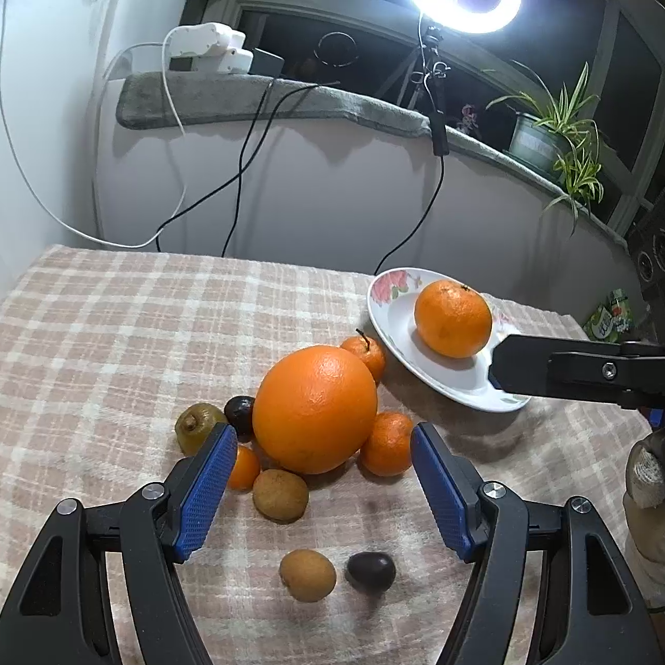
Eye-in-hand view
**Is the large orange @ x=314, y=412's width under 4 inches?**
Yes

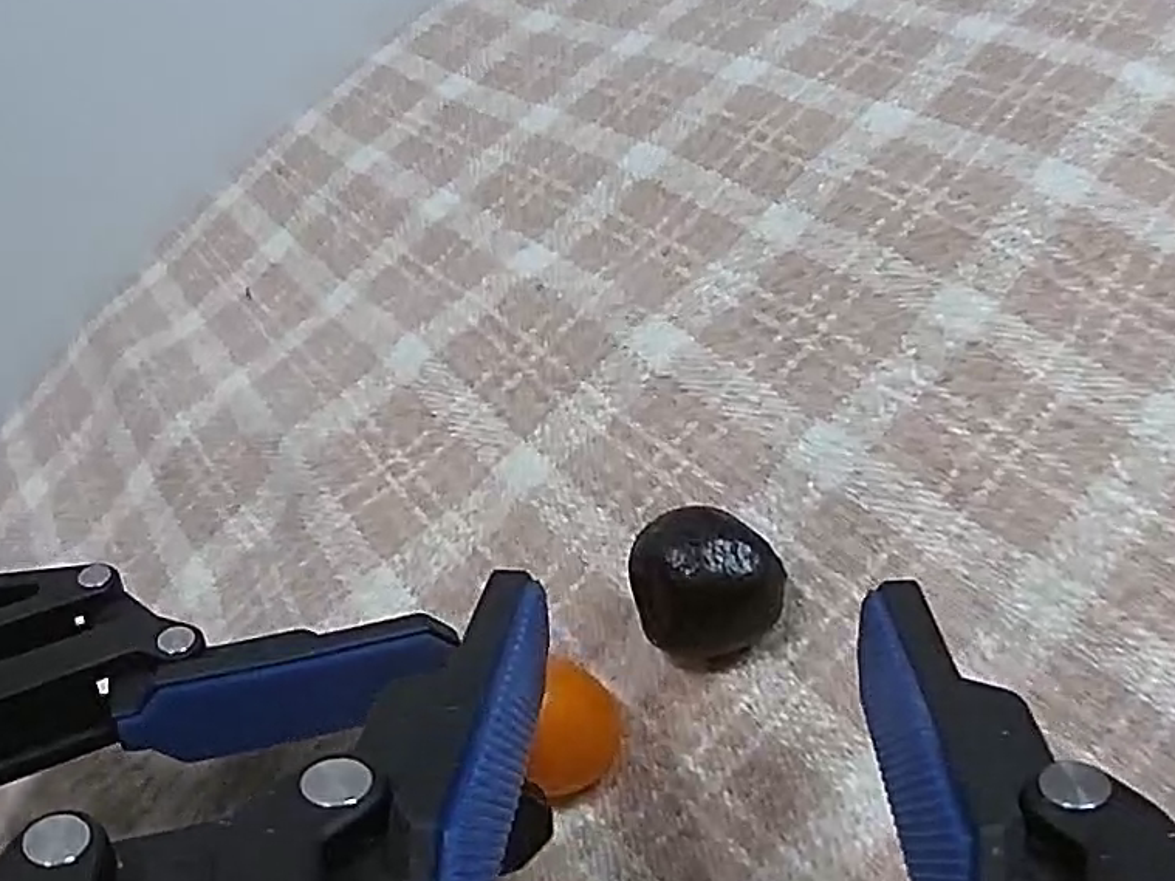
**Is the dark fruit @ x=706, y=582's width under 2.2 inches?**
Yes

